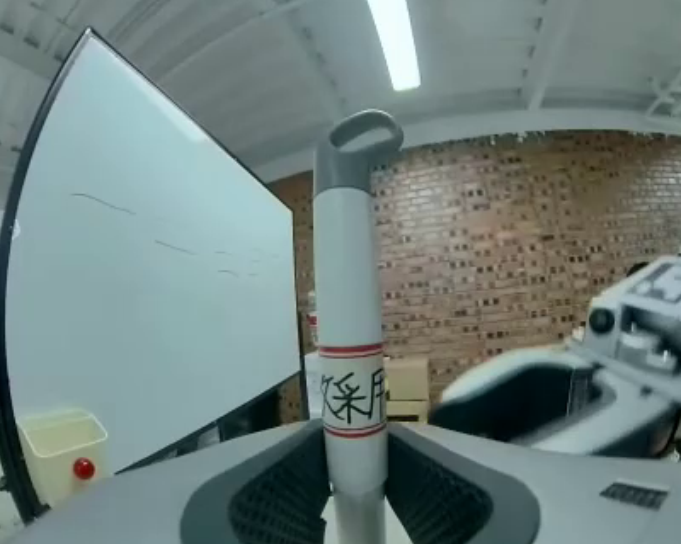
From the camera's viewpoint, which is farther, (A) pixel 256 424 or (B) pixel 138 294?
(A) pixel 256 424

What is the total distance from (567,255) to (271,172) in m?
2.783

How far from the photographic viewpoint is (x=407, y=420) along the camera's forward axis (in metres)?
1.406

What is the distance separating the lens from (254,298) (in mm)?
958

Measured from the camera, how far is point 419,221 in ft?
6.488

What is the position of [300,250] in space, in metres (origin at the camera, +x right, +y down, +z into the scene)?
(-0.362, -0.193, 2.297)

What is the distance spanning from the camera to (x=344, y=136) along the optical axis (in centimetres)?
9.8

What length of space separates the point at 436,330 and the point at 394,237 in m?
0.812

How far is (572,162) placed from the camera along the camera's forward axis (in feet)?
5.254

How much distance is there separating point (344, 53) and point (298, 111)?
2.338 ft

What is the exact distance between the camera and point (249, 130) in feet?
7.593

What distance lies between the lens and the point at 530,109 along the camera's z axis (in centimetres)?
176.2

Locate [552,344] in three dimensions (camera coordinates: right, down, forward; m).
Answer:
(1.572, 0.528, 1.518)

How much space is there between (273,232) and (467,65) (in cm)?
203.5

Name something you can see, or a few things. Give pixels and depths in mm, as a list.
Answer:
- broom handle (348,371): 82 mm
- whiteboard (142,320): 478 mm

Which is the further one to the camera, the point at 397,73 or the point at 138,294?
the point at 397,73

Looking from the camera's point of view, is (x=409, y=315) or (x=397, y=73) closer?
(x=397, y=73)

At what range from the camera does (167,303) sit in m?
0.559
